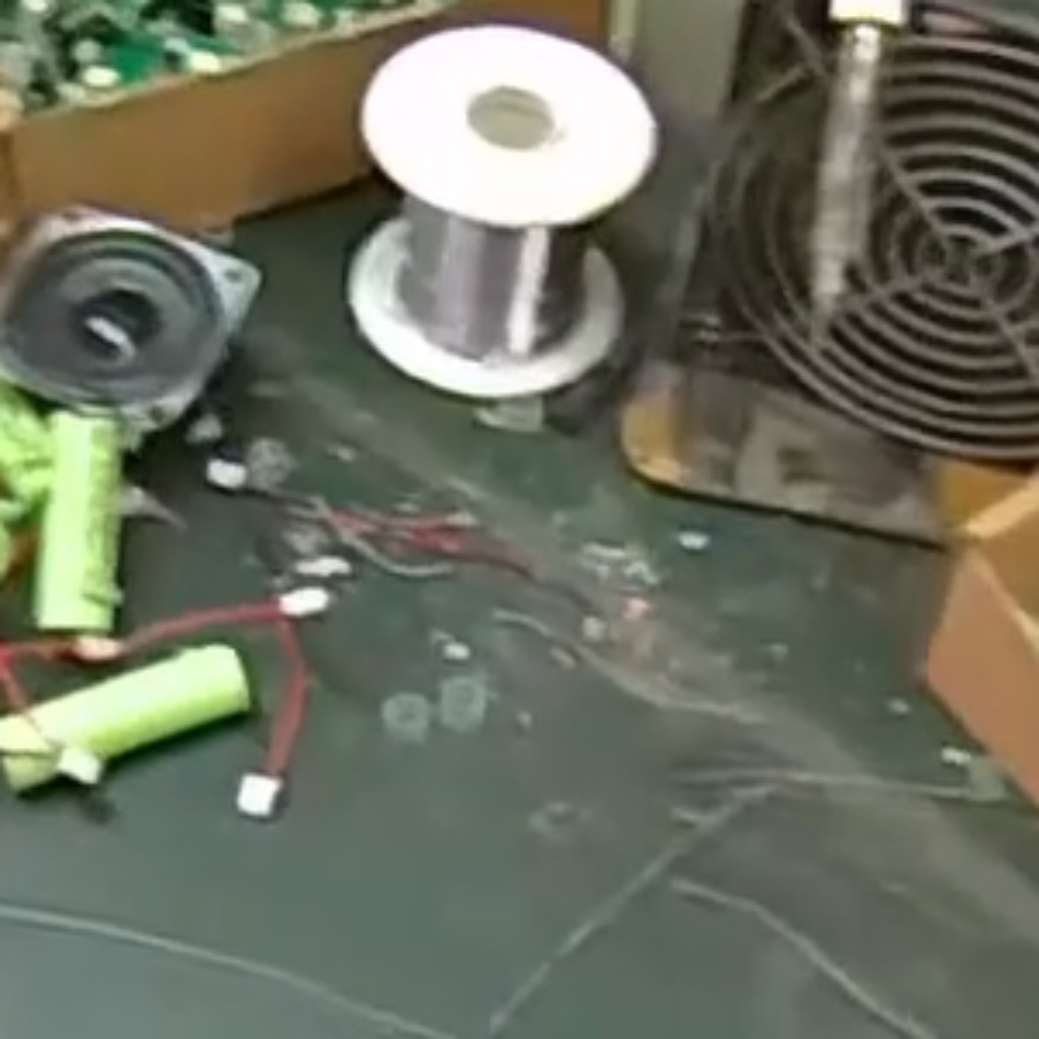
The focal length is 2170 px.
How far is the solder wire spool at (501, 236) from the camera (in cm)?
52.8
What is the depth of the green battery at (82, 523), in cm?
47.6
